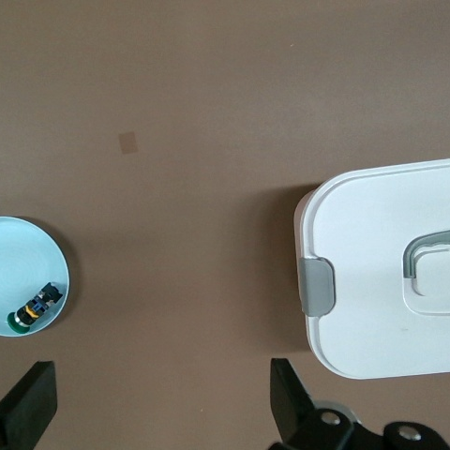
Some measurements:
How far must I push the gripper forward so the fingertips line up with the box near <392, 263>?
approx. 224 millimeters
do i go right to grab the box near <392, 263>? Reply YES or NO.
YES
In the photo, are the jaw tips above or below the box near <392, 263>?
below
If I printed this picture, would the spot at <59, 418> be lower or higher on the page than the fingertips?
lower
